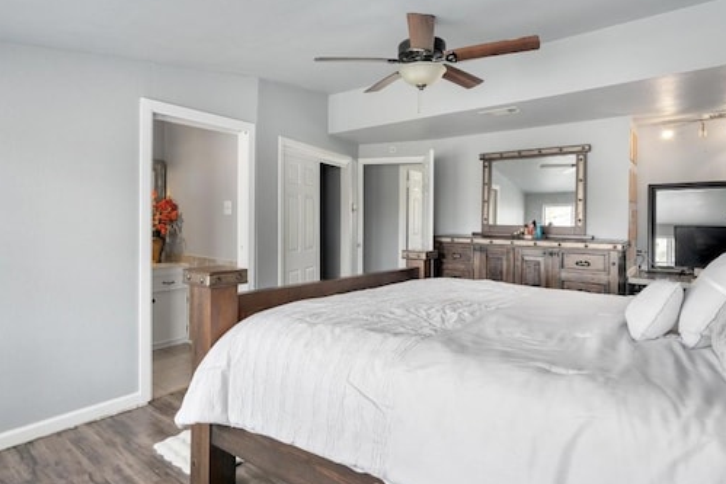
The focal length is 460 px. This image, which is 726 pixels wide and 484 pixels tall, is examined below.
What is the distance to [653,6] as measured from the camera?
2.61 meters

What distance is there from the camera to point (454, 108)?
3.74m

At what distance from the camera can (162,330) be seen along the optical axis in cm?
446

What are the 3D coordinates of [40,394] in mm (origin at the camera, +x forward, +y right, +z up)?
(2789, -1970, -926)

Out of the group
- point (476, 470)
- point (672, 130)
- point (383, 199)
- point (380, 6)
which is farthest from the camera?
point (383, 199)

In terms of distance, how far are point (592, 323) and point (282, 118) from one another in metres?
3.15

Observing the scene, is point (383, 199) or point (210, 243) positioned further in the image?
point (383, 199)

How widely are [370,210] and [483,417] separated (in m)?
5.12

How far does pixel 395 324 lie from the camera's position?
1782mm

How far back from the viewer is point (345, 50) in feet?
10.2

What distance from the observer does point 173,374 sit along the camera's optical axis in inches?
149

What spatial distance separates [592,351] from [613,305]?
911 millimetres

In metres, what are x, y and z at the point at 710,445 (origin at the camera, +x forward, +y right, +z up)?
(1.07, 0.76, -0.45)

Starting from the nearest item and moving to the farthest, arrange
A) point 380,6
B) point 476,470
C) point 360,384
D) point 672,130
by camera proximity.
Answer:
point 476,470
point 360,384
point 380,6
point 672,130

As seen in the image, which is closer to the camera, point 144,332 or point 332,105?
point 144,332

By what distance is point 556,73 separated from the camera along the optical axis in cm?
319

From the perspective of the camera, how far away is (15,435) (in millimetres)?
2670

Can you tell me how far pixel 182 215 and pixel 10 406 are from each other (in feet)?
8.39

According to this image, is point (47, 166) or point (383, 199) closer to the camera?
point (47, 166)

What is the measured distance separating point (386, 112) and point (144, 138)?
2082 mm

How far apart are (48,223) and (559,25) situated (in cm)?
338

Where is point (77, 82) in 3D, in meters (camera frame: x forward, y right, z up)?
(2.85, -1.83, 1.03)

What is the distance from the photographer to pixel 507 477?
3.99ft
